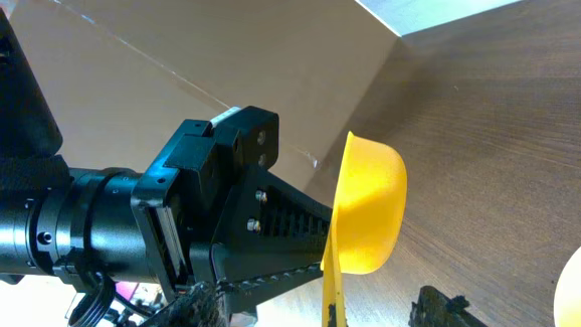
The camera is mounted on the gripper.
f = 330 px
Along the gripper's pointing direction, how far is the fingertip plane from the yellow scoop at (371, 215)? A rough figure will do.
Approx. 5cm.
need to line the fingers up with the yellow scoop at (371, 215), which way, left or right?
Right.
